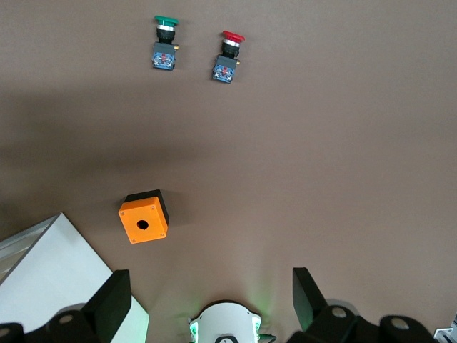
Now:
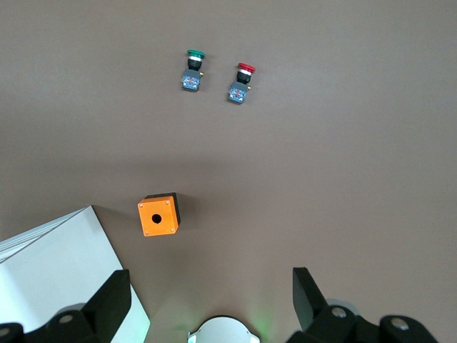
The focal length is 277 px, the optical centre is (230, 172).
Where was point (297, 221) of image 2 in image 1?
[296, 207]
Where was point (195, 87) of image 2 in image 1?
[170, 66]
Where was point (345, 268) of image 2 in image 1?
[344, 246]
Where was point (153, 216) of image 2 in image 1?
[138, 222]
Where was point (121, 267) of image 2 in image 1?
[109, 270]
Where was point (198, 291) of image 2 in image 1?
[196, 282]
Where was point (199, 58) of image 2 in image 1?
[171, 28]
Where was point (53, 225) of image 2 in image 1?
[20, 247]
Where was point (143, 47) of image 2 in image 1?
[93, 13]
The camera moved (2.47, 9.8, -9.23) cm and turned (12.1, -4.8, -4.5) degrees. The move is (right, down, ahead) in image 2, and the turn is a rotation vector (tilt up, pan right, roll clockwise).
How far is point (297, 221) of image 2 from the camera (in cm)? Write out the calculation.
Match in image 1: (296, 207)
Lens distortion: small
With the camera's turn undone = (296, 207) rotated by (-12.1, 4.8, 4.5) degrees = (320, 277)
Shift in y = 277 − 221 = 56 px
Pixels from centre = 277 − 172 = 105 px
Depth = (focal length × move down − pixels from centre × move ahead) / shift = (277 × 9.8 − 105 × (-9.23)) / 56 = (2714.6 − (-969.15)) / 56 = 3683.75 / 56 = 65.8 cm
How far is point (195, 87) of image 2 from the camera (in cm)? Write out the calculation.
Match in image 1: (170, 66)
Lens distortion: small
With the camera's turn undone = (170, 66) rotated by (-12.1, 4.8, 4.5) degrees = (202, 127)
Shift in y = 127 − 87 = 40 px
Pixels from centre = 127 − 172 = -45 px
Depth = (focal length × move down − pixels from centre × move ahead) / shift = (277 × 9.8 − (-45) × (-9.23)) / 40 = (2714.6 − 415.35) / 40 = 2299.25 / 40 = 57.5 cm
